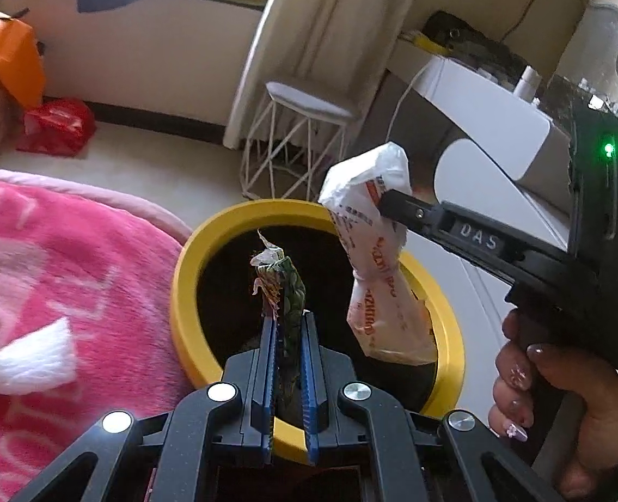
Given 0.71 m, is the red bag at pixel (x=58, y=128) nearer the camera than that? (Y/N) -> N
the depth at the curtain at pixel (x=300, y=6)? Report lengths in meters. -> 0.943
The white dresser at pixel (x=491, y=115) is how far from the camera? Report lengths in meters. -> 0.608
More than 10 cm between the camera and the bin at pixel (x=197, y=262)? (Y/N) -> Y
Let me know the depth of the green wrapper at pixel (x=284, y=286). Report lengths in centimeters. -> 11.8
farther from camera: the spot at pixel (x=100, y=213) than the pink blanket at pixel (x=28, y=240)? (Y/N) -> Y
